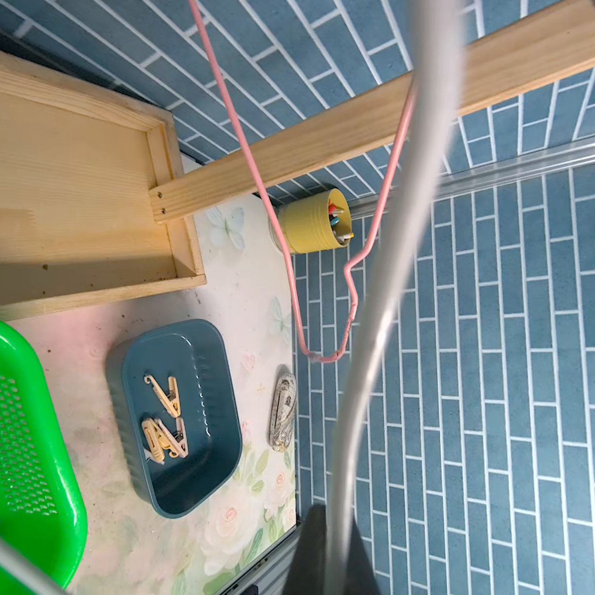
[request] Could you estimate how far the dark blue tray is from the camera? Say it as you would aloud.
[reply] Fifty-three centimetres.
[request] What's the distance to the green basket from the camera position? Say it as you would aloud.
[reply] Thirty-two centimetres.
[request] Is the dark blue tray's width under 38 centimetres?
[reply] Yes.
